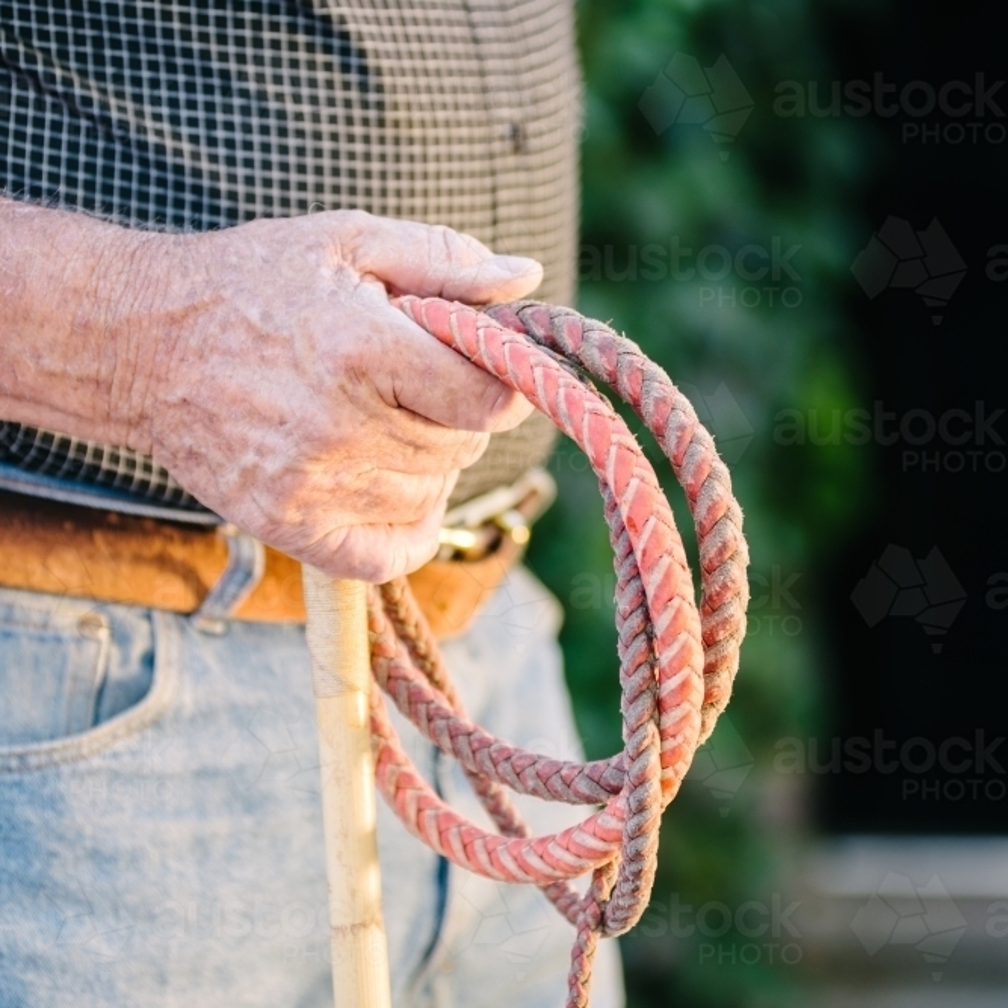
Q1. At what distance from the camera does the brass belt buckle appear?
A1. The camera sees the brass belt buckle at a depth of 80.7 cm.

Q2. What's the depth of the belt loop in this frame?
A2. Seen from the camera, the belt loop lies at a depth of 71.4 cm.

Q3. What is the direct line distance between the brass belt buckle located at [496, 517] and the jeans pocket located at [8, 668]?
A3. The distance from the brass belt buckle located at [496, 517] to the jeans pocket located at [8, 668] is 19.0 cm.

Q4. Measure the point at [49, 497] to the belt loop located at [231, 581], straight line.
A4. The belt loop located at [231, 581] lies at a distance from the point at [49, 497] of about 6.2 cm.

Q5. Checking: how far is the point at [23, 95] from my camera right now?
A5. Along the camera's viewing axis, the point at [23, 95] is 69.3 cm out.

